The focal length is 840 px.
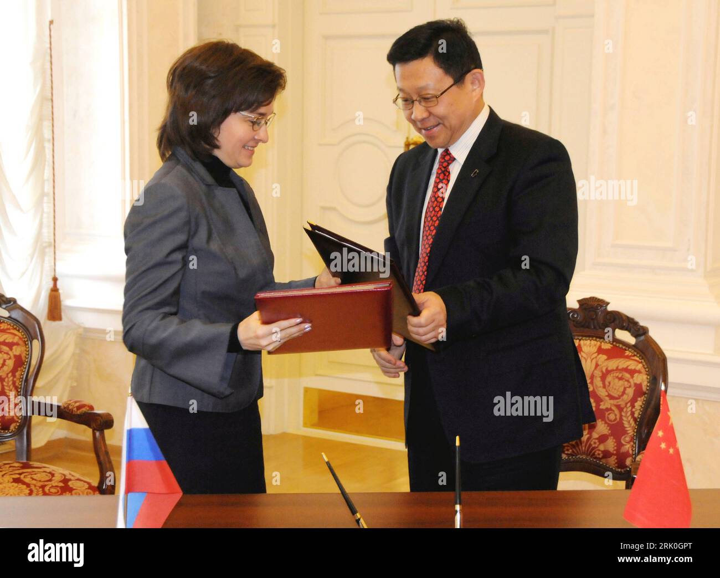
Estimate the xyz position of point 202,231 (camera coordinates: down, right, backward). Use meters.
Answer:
(-0.14, -0.38, -2.05)

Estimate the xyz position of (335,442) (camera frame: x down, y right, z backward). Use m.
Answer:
(0.98, -0.15, -5.38)

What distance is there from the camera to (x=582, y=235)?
4465 mm

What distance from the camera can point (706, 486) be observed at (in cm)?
351

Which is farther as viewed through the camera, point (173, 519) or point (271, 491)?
point (271, 491)

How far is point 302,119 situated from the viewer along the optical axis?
17.7 ft

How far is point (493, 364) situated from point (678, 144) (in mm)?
1908

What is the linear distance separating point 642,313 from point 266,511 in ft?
8.02

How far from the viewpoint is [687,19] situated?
3.47m

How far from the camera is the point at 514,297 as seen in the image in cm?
204

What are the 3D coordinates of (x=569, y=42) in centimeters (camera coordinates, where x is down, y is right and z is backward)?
(-130, 111, -447)

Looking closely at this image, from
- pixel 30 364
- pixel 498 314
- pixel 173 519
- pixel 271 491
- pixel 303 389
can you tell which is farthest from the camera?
pixel 303 389

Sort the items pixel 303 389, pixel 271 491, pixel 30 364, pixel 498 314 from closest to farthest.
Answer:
1. pixel 498 314
2. pixel 30 364
3. pixel 271 491
4. pixel 303 389

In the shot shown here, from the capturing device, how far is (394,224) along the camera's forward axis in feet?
8.17

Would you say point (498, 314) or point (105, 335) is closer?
point (498, 314)

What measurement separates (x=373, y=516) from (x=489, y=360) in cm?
64

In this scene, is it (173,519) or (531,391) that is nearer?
(173,519)

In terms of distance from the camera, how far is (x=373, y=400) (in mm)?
5480

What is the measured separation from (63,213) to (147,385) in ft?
10.9

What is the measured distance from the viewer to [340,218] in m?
5.33

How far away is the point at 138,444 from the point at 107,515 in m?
0.27

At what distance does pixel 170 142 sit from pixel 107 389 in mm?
3195

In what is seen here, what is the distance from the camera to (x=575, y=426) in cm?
211
